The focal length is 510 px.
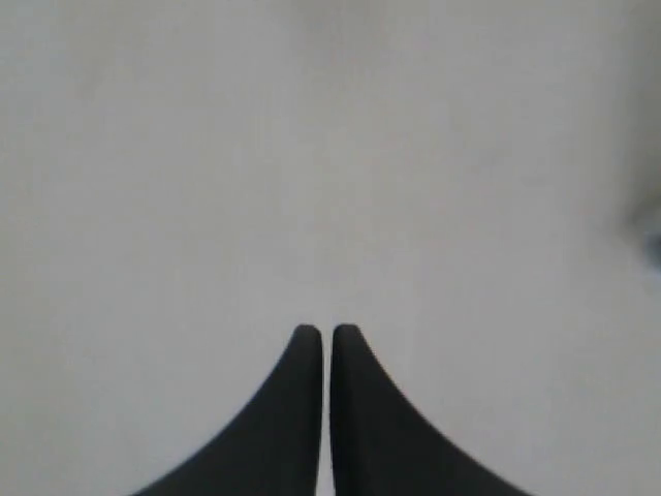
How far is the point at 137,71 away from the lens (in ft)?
0.425

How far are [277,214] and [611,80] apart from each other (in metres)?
0.099

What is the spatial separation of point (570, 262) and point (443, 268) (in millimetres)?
39

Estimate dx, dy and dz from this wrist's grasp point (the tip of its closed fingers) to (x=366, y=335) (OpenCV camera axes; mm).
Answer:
(12, 2, 38)

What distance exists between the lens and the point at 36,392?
0.158 m

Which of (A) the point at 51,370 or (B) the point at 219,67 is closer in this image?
(B) the point at 219,67

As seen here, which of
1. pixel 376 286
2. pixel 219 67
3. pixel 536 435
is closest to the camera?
pixel 219 67

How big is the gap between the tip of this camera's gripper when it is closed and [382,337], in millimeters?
42

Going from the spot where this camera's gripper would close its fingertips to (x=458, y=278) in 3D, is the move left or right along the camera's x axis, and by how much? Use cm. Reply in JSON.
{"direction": "right", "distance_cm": 4.0}

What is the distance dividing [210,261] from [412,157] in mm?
65

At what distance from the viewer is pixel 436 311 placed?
6.18 inches

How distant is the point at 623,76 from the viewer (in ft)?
0.462

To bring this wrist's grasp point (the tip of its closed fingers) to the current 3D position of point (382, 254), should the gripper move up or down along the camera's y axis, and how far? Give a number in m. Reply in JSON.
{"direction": "up", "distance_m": 0.024}

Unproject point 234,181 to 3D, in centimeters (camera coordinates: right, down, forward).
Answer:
(-2.6, -1.2, 14.0)

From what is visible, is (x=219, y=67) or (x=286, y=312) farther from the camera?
(x=286, y=312)

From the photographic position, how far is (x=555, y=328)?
6.36 inches

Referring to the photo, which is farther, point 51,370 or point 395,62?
point 51,370

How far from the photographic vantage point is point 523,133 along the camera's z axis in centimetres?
14.3

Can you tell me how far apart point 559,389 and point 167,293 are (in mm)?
128

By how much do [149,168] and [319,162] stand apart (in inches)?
1.80

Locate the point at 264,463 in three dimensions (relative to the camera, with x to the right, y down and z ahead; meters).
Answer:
(-0.008, 0.030, 0.065)

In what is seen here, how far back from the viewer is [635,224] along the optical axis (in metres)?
0.153

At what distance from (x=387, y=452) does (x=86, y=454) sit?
13.7cm

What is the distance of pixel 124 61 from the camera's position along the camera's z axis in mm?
128

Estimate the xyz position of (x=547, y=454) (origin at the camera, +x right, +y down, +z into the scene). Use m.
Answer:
(0.075, 0.078, 0.176)

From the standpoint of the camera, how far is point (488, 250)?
15.2 centimetres

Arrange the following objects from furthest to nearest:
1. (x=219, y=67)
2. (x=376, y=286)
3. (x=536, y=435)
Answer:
(x=536, y=435) > (x=376, y=286) > (x=219, y=67)
